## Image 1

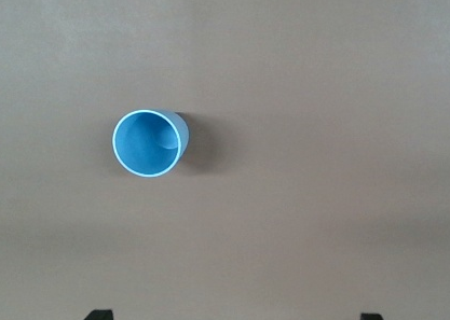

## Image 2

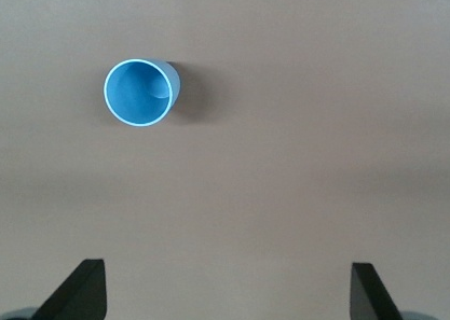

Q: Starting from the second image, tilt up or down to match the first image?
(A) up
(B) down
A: A
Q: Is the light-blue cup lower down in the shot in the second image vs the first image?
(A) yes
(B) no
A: B
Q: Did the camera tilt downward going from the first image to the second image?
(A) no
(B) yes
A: B
